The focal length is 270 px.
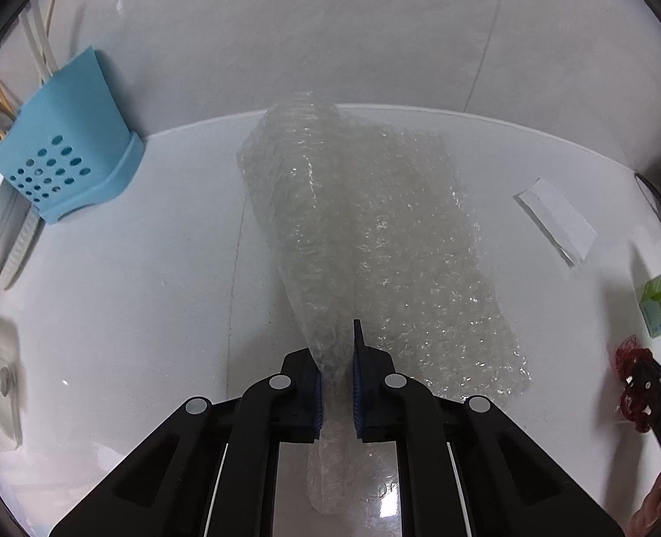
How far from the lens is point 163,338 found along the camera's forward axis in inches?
5.23

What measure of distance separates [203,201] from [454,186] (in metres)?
0.179

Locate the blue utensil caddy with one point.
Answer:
(66, 168)

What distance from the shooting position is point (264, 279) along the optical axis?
0.147 metres

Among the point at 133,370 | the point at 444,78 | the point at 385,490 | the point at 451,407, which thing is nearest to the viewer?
the point at 451,407

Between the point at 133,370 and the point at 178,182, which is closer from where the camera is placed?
the point at 133,370

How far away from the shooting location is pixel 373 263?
15.0 cm

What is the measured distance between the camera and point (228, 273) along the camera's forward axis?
0.149 meters

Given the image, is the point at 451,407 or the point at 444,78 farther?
the point at 444,78

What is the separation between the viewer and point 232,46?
147mm

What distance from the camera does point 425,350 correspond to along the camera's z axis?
5.09 inches

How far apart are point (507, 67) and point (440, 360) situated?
255 millimetres

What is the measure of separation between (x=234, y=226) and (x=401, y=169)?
0.121 meters

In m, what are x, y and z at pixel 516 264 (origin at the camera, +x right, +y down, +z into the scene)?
(0.122, -0.002, 0.149)

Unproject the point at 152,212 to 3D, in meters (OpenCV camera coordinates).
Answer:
(-0.136, -0.042, 0.171)

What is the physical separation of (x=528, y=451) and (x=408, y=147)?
20.4cm

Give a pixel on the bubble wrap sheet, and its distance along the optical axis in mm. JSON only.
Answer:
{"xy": [382, 242], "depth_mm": 155}

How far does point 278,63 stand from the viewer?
170 mm

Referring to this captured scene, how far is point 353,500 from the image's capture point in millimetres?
97
